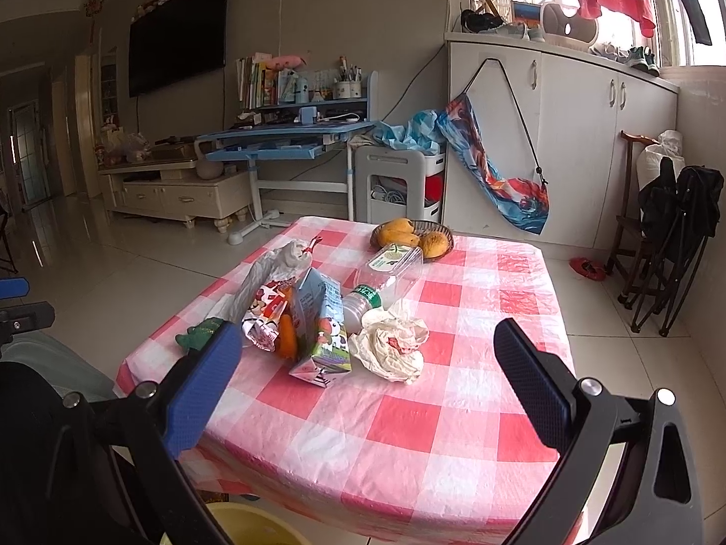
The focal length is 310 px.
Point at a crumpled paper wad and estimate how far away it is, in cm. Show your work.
Location: (393, 343)
Endpoints: (362, 327), (423, 360)
Size in pixels = sqrt((423 - 362)**2 + (360 - 327)**2) = 69 px
Physical size ~ 6.9 cm
Depth = focal length * physical size / size in pixels = 310 * 6.9 / 69 = 31.0 cm
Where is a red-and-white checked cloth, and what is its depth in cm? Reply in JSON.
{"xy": [418, 424], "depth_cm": 23.2}
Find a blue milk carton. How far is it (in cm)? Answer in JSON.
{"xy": [320, 328], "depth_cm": 26.8}
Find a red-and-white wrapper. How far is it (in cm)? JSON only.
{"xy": [263, 308], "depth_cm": 28.6}
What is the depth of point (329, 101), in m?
1.415
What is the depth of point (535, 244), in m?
1.311
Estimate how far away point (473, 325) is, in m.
0.353
